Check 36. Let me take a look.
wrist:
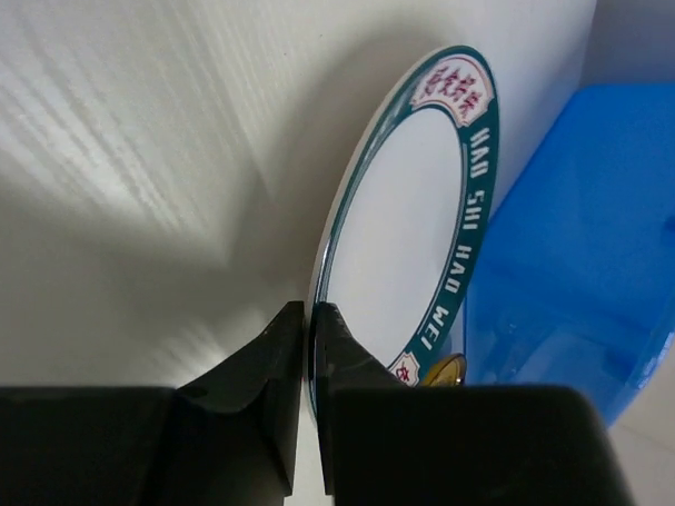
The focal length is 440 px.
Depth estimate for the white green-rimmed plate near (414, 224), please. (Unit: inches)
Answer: around 8.6 inches
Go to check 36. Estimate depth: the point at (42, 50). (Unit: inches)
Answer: around 3.1 inches
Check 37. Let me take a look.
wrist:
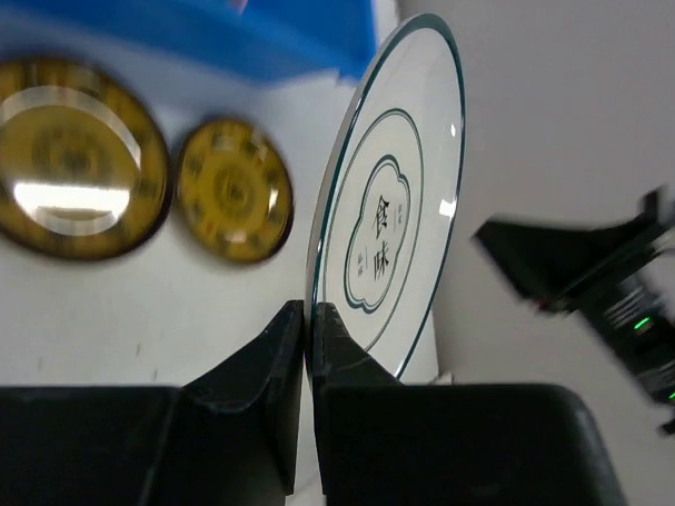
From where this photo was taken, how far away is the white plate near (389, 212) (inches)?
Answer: around 8.2 inches
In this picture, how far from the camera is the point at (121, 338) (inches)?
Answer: around 13.0 inches
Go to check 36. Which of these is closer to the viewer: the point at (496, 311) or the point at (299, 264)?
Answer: the point at (299, 264)
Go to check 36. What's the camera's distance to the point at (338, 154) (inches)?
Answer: around 6.3 inches
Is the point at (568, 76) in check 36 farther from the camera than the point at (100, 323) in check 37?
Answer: yep
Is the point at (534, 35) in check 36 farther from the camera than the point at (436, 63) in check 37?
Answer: yep
